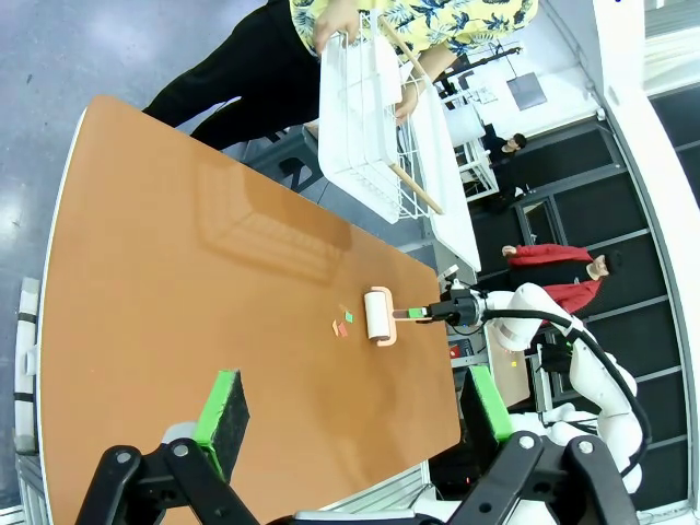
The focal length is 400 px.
Depth estimate for the roller located at (380, 315), please. Report lengths in cm. Just the number. Answer: 86.6
Tell me: point (516, 389) or point (396, 233), which is nearer the camera? Answer: point (516, 389)
Depth to the table located at (198, 307), please. Report lengths in cm. Just the number. Answer: 51.5
Estimate depth: point (380, 441). Report lengths in cm. Just the number. Answer: 79.2
Where along the depth axis is point (289, 331), counting from the camera? Report lengths in cm. Just the number. Answer: 65.7
Please tell me the depth of point (575, 77) as seen from the camera. Report lengths in cm. Just the number. Answer: 358.2
Estimate how far from the lens point (69, 32) is. Report lengths in cm. Just the number. Answer: 113.0
